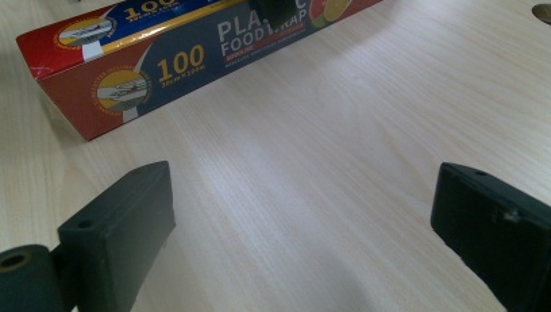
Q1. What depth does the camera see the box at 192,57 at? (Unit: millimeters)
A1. around 204mm

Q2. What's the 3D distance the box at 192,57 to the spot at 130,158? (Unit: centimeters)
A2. around 8.1cm

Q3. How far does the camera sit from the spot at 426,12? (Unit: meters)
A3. around 0.293m

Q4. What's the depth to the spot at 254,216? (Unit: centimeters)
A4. around 16.6cm

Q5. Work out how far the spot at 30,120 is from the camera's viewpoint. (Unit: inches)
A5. around 8.0in

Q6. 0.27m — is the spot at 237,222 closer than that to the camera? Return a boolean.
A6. true

